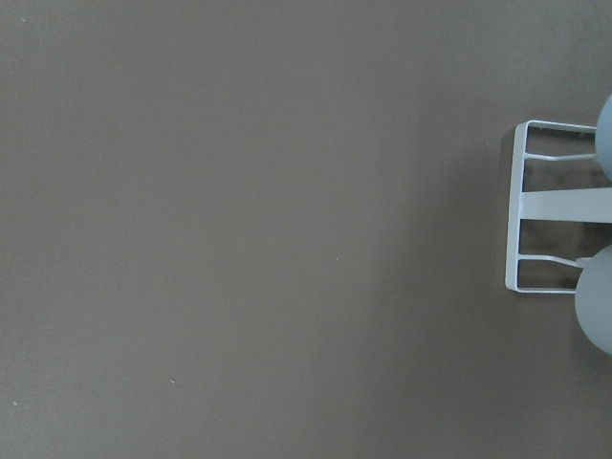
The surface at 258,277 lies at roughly 32.8 centimeters from the camera.
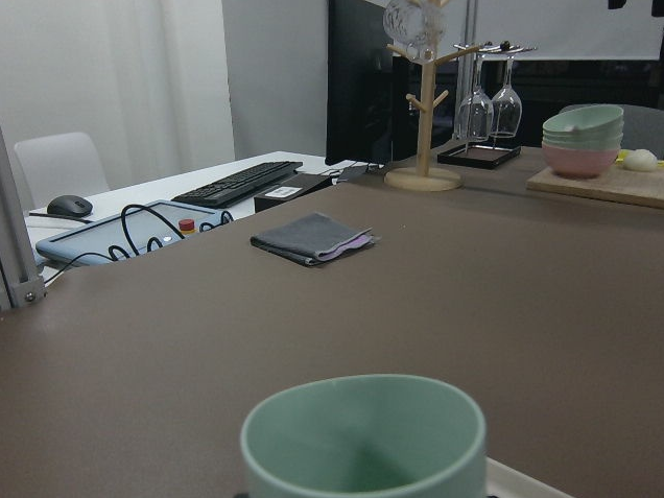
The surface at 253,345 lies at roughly 42.3 centimeters from the camera.
